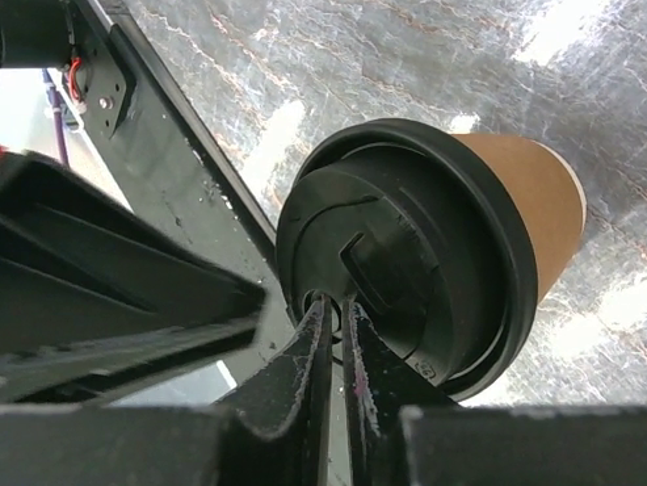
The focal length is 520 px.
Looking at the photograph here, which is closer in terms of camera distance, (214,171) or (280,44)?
(280,44)

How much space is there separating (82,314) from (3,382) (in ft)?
0.087

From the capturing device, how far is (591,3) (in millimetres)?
178

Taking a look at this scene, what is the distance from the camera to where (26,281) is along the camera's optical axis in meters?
0.136

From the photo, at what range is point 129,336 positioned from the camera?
0.445 ft

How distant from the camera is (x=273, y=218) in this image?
33.4cm

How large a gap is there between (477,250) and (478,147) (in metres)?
0.039

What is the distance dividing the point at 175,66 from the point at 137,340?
0.281 m

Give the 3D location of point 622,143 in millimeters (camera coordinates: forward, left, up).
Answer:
(182, -110, 36)

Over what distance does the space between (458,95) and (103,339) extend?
0.562 ft

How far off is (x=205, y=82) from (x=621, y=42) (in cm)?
25.4

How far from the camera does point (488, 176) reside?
12.7 cm

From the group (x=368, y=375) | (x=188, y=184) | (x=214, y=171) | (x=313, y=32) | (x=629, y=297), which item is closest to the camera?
(x=368, y=375)

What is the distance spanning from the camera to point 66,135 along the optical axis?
52.1 centimetres

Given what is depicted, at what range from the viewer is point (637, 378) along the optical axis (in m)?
0.201

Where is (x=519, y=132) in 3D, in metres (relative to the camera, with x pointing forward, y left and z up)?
(0.208, -0.081, 0.046)

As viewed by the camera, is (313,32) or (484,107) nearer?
(484,107)

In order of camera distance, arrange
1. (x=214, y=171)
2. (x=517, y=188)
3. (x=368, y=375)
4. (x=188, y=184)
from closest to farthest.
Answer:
(x=368, y=375) < (x=517, y=188) < (x=214, y=171) < (x=188, y=184)

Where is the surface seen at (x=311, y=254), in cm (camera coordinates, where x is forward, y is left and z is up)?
(15.6, 0.3, -0.3)

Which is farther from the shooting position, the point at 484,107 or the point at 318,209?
the point at 484,107

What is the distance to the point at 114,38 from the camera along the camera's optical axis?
406 mm

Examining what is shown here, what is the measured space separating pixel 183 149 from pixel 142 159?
6.2cm

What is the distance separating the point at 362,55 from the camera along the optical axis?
0.827 ft
